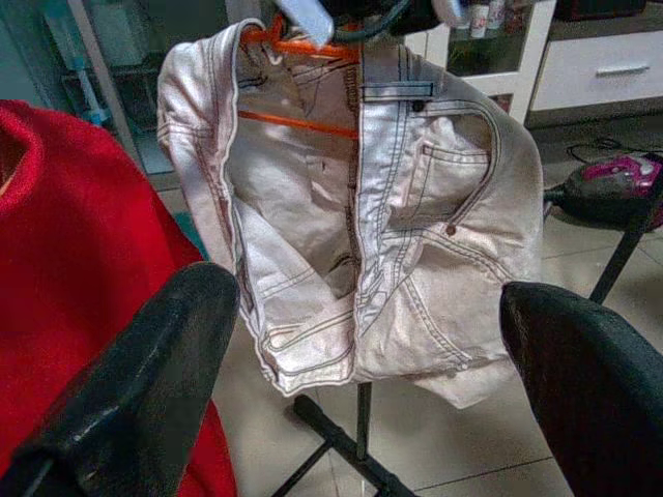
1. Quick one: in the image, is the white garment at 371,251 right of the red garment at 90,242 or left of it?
right
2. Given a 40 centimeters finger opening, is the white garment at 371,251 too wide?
no
